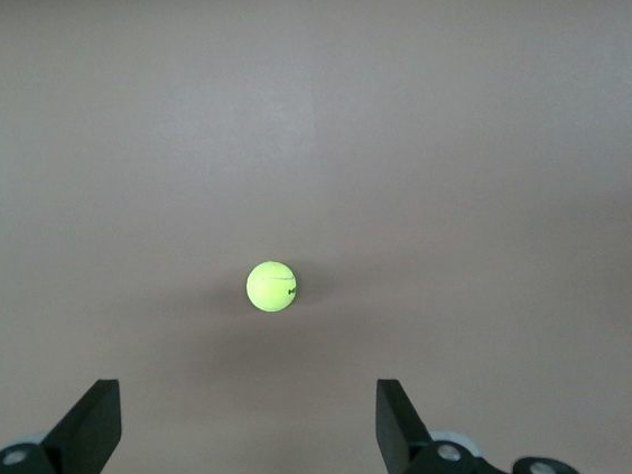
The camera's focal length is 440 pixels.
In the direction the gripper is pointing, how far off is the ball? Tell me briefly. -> The ball is 38.8cm ahead.
